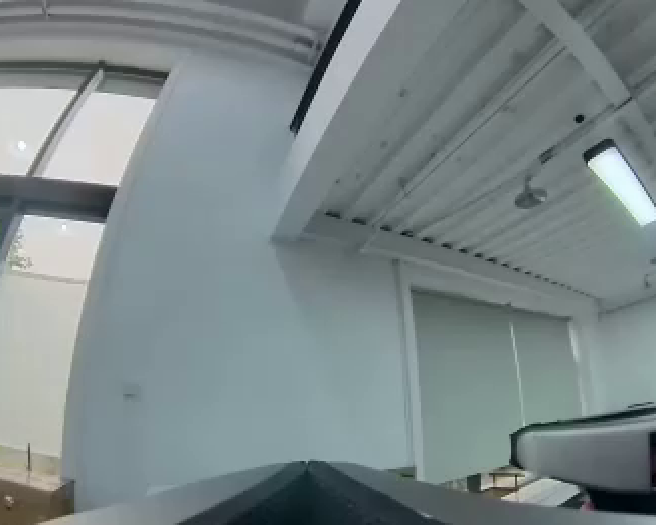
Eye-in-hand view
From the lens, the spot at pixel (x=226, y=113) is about 2.74 m away.
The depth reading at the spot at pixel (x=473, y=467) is 2.37 m.
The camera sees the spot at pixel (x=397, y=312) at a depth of 2.50 m.
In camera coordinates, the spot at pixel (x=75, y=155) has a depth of 2.33 m.
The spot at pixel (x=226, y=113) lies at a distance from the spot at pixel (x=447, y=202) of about 2.16 m.
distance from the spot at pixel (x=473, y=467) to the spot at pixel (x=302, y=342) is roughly 2.15 m
